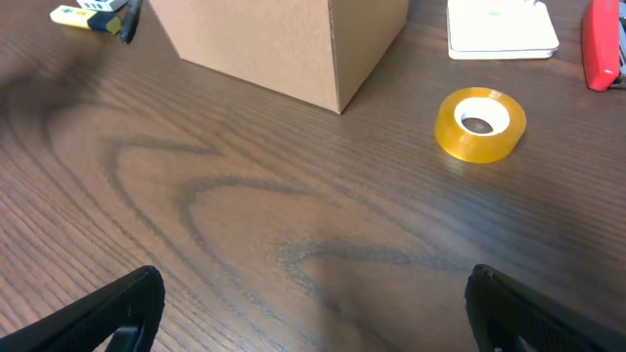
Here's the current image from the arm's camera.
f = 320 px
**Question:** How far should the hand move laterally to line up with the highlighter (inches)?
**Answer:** left: 10.7

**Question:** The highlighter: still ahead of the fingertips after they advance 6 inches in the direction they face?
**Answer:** yes

